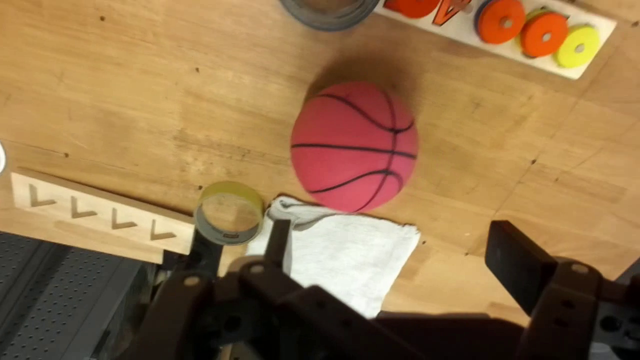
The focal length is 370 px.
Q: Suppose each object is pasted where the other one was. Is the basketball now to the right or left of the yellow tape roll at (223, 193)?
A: left
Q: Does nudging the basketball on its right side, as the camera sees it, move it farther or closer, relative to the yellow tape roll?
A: closer
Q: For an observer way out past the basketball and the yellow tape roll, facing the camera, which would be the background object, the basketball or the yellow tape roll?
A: the basketball
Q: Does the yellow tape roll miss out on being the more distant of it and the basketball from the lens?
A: no
